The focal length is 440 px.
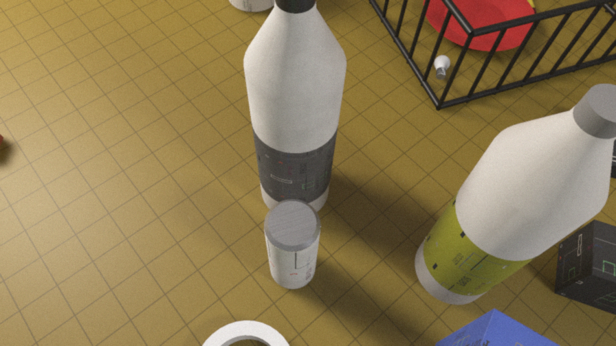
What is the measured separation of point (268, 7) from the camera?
740 mm

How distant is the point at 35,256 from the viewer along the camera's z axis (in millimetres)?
523

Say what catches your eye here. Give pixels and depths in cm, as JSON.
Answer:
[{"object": "plate", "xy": [482, 18], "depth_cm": 74.6}, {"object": "bulb", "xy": [441, 66], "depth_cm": 66.8}, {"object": "bottle", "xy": [522, 199], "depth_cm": 30.8}, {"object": "can", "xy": [292, 242], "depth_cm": 39.8}]

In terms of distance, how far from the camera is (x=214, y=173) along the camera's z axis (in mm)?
586

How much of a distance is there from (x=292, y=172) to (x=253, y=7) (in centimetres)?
39.5

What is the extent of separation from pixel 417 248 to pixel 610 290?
7.93 inches

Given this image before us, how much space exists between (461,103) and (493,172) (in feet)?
1.163

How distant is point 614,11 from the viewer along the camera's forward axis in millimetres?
754

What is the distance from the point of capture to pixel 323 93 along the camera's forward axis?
1.173 feet

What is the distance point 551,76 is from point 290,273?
518 mm

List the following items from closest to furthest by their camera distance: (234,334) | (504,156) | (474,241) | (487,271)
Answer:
(504,156) < (474,241) < (487,271) < (234,334)

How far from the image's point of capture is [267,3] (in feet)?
2.400

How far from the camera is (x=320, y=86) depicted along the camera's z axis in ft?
1.161

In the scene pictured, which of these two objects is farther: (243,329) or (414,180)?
(414,180)

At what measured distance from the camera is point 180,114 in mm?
633

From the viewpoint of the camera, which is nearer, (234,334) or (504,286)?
(234,334)

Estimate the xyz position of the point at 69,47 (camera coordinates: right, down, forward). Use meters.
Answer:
(-0.375, -0.197, 0.693)

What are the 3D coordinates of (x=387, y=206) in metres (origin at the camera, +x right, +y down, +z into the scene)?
(0.102, 0.044, 0.568)
